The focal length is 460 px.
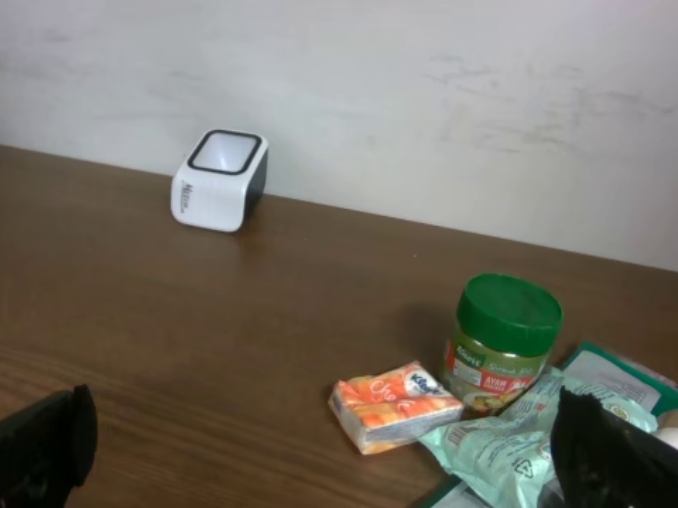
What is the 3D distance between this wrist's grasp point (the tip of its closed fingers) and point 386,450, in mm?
224

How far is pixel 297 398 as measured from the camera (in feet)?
1.066

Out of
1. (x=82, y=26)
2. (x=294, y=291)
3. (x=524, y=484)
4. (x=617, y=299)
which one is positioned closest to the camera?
(x=524, y=484)

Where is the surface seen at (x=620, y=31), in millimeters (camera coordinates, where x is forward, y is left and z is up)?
(476, -284, 225)

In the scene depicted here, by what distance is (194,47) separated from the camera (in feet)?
1.878

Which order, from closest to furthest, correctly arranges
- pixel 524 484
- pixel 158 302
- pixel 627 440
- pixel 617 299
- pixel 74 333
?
pixel 627 440
pixel 524 484
pixel 74 333
pixel 158 302
pixel 617 299

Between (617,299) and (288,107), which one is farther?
(288,107)

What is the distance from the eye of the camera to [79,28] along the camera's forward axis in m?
0.590

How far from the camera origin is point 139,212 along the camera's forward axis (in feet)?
1.797

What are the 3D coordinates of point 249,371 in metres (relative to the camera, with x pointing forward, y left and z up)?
(0.341, 0.068, -0.089)

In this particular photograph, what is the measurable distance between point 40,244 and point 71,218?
0.216 feet

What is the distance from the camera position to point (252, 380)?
1.096 feet

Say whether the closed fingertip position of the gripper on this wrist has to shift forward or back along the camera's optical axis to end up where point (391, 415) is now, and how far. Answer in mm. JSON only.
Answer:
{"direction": "forward", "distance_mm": 194}

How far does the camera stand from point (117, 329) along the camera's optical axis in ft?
1.190

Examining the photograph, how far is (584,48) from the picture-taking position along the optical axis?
490mm

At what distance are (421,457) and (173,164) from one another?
0.534 metres

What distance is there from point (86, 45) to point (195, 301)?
43.4cm

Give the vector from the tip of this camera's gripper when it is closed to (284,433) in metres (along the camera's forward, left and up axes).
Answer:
(0.202, 0.030, -0.083)

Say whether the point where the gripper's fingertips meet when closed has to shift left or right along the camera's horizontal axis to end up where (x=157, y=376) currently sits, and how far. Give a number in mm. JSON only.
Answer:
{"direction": "left", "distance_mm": 126}

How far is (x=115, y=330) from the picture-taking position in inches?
14.20

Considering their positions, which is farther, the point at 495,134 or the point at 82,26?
the point at 82,26

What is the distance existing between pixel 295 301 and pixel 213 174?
191 millimetres

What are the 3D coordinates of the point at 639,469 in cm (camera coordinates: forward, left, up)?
(7.1, -4.5, -3.3)

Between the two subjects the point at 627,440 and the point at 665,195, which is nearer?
the point at 627,440

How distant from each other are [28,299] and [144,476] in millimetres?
218

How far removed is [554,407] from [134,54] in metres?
0.620

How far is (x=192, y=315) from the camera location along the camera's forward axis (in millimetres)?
391
